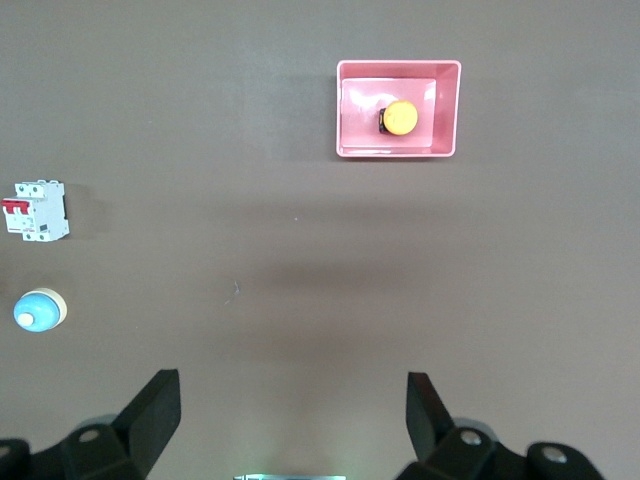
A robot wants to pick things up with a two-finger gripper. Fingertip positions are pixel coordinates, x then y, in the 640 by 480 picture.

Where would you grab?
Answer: [[416, 84], [421, 51]]

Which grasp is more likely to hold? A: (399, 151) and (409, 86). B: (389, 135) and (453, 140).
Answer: A

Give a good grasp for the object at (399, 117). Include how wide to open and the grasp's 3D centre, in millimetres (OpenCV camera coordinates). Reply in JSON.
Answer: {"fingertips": [[391, 93], [402, 143]], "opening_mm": 60, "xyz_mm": [90, -150, 471]}

